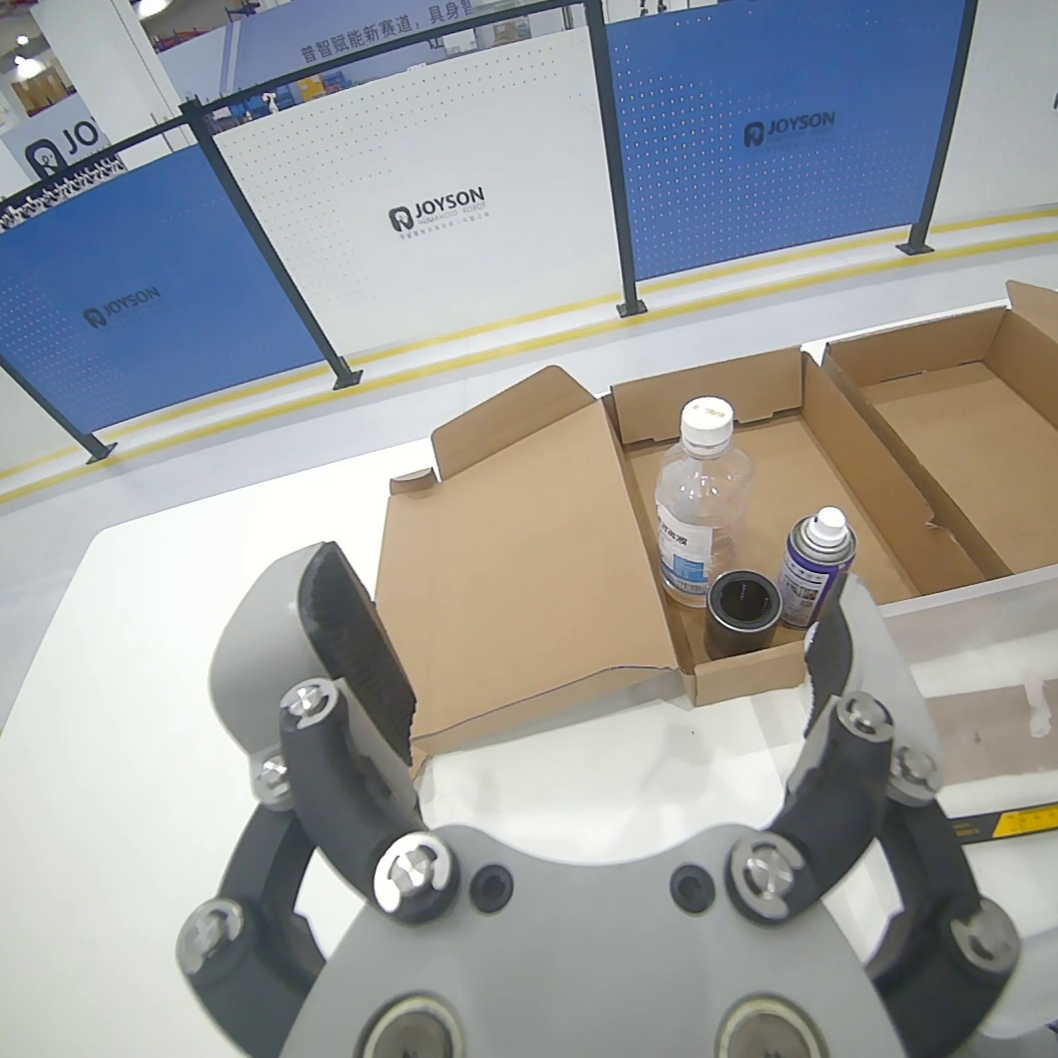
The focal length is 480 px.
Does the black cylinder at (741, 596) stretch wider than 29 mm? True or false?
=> true
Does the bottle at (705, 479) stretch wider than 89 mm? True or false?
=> false
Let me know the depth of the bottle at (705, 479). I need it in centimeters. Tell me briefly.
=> The depth of the bottle at (705, 479) is 30.0 cm.
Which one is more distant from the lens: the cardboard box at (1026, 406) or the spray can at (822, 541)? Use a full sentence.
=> Between the cardboard box at (1026, 406) and the spray can at (822, 541), the object deeper in the scene is the cardboard box.
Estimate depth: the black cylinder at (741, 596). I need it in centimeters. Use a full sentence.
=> The z-distance from the camera to the black cylinder at (741, 596) is 34.2 cm.
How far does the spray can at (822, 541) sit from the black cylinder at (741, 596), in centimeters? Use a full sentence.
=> The black cylinder at (741, 596) and the spray can at (822, 541) sit about 6.6 cm from each other.
